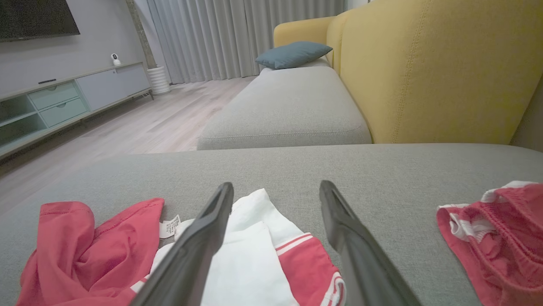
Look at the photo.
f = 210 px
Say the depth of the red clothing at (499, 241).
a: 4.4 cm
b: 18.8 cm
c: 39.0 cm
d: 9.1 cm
b
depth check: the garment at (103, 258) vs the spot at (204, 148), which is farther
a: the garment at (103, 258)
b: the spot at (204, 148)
b
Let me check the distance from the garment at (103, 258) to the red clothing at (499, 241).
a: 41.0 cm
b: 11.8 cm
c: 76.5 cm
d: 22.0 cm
a
